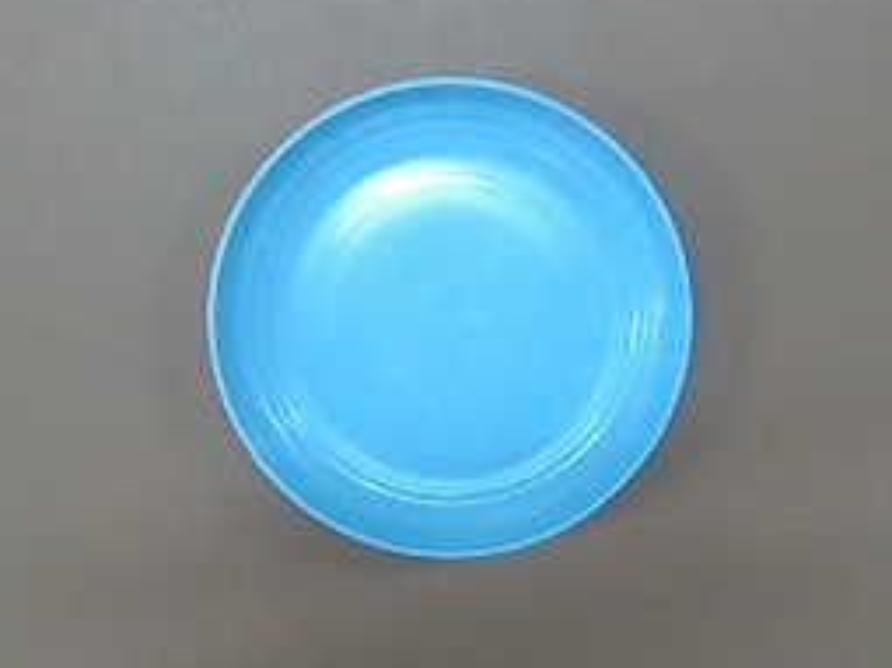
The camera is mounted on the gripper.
Find the true width of the blue plate.
a) 19.6 centimetres b) 35.8 centimetres c) 10.7 centimetres
a
Could you estimate how far the blue plate is from the camera?
a) 56.8 centimetres b) 28.1 centimetres
a
